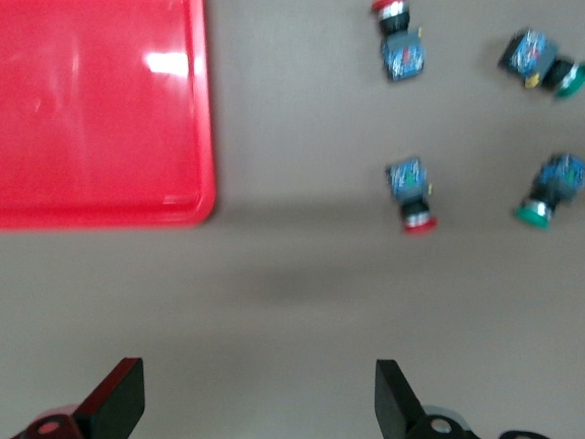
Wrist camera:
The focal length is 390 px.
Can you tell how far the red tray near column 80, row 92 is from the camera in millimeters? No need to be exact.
409
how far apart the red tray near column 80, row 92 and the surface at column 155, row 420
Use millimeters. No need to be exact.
406
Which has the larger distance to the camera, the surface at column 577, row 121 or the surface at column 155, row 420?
surface at column 155, row 420
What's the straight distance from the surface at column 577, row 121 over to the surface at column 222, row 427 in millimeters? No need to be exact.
554
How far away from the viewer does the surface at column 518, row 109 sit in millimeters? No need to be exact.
426
